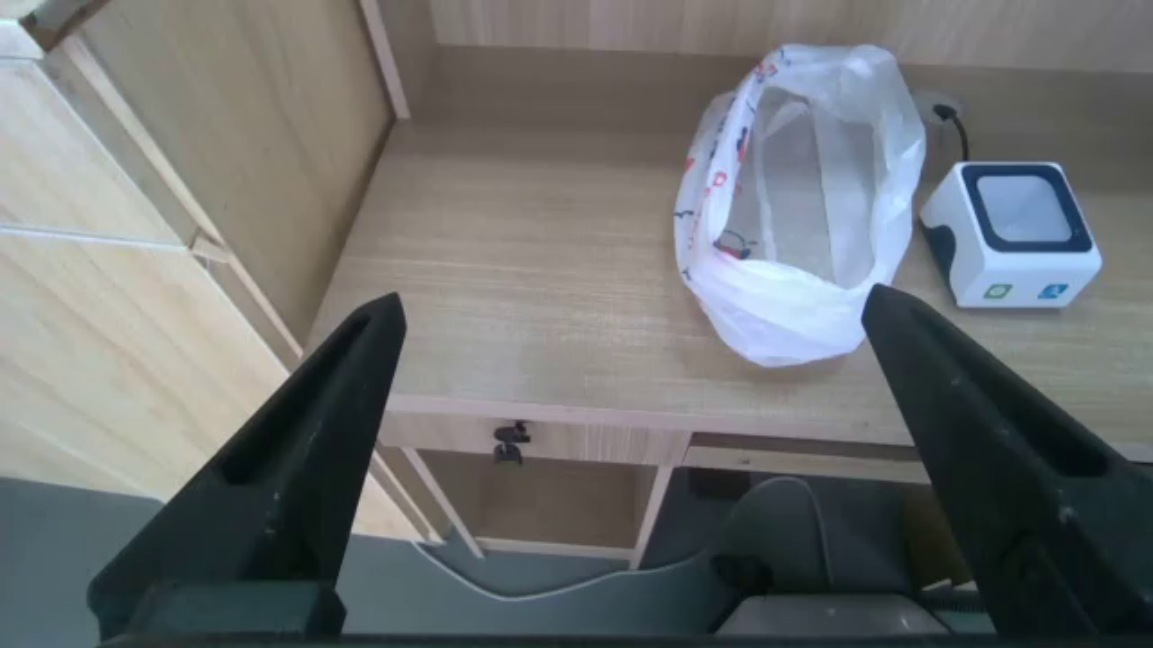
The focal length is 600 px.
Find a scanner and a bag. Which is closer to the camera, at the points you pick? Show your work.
Scanner: pixel (1013, 227), depth ≈ 48.0 cm
Bag: pixel (791, 189), depth ≈ 58.0 cm
Depths: 48.0 < 58.0
Closer to the camera: scanner
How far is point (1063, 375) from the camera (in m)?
0.473
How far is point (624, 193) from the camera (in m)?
0.585
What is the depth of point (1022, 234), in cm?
47.7
